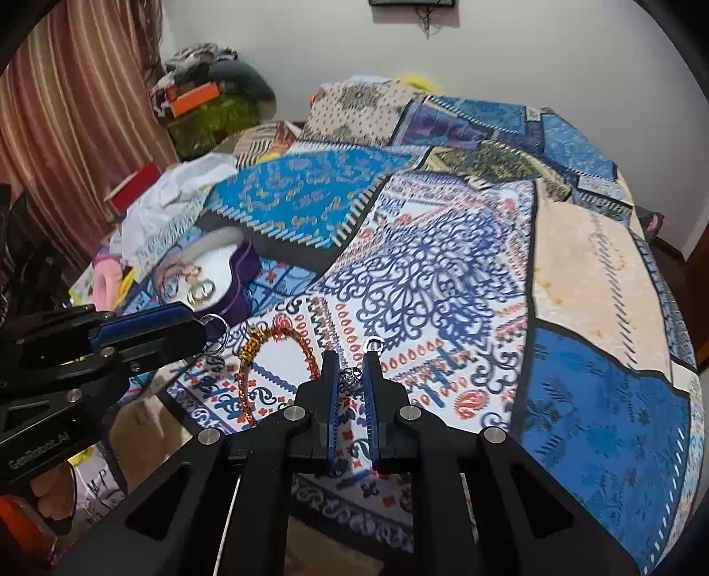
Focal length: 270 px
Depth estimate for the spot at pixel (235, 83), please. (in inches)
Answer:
45.2 in
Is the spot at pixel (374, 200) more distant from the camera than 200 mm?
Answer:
yes
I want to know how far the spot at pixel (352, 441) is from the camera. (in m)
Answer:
0.103 m
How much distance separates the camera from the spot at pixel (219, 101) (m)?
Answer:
1.155 m
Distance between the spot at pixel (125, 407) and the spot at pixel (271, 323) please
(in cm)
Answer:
14.1 cm
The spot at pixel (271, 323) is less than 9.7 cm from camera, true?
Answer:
no
